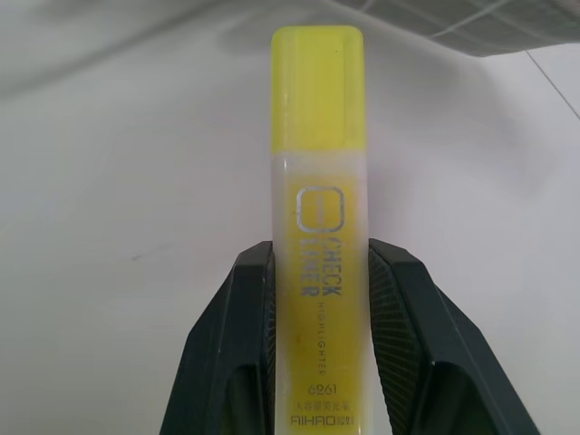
**Question:** Depth reading at pixel (425, 277)? Roughly is fine.
**Answer:** 3 inches

**Question:** Is pixel (353, 357) less than 2 inches away from where the picture was taken? Answer yes or no.
**Answer:** No

**Question:** Check which of pixel (323, 277) and pixel (243, 343) is farther from the camera.
**Answer:** Pixel (323, 277)

**Question:** Report the depth value at pixel (290, 420). Roughly is fine.
**Answer:** 3 inches

**Question:** depth of pixel (309, 218)
Roughly is fine.
**Answer:** 3 inches

**Question:** From where this photo was taken, how far away is pixel (375, 241)? Roughly is fine.
**Answer:** 4 inches

